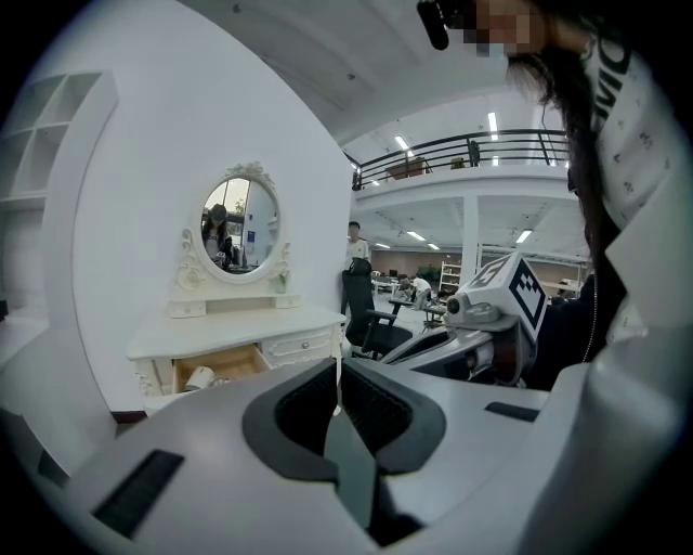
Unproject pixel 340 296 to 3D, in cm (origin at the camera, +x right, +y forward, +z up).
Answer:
(-2.9, 150.7, -18.3)

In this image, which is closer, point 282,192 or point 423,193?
point 282,192

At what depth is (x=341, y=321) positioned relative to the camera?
33.99 inches

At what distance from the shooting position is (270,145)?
821 mm

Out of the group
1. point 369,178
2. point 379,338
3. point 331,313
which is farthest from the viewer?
point 369,178

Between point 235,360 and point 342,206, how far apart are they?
1.364 meters

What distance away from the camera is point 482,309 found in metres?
0.122

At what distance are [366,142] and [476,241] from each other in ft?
14.474

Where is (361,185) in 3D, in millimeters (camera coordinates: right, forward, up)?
(450, 3871, 2339)

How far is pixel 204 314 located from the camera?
623 mm

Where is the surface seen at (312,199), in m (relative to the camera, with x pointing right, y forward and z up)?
(-0.232, 1.140, 0.573)

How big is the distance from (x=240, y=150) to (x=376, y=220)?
4398 millimetres

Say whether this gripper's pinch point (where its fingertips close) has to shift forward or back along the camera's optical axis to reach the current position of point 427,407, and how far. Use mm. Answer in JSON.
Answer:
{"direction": "back", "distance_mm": 64}

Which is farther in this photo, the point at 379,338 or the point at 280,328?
the point at 379,338

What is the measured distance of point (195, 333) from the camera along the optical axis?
47.2cm

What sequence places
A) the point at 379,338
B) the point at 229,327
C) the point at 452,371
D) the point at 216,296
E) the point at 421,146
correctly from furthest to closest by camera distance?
the point at 421,146 → the point at 379,338 → the point at 216,296 → the point at 229,327 → the point at 452,371

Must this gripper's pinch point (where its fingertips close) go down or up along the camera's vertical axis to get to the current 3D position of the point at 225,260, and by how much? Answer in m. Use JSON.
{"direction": "up", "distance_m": 0.144}

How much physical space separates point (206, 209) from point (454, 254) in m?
6.293

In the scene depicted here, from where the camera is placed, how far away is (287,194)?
3.213ft

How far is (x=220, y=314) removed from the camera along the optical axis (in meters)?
0.689

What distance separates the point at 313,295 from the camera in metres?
1.254

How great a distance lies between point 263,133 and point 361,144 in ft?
15.836

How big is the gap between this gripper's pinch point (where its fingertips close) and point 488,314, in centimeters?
11.9

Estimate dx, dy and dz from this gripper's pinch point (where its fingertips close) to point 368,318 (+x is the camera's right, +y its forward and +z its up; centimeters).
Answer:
(22.5, 137.1, -33.1)

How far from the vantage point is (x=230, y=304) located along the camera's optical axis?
0.755 metres

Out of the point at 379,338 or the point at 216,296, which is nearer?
the point at 216,296

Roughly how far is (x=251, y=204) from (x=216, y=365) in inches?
34.32
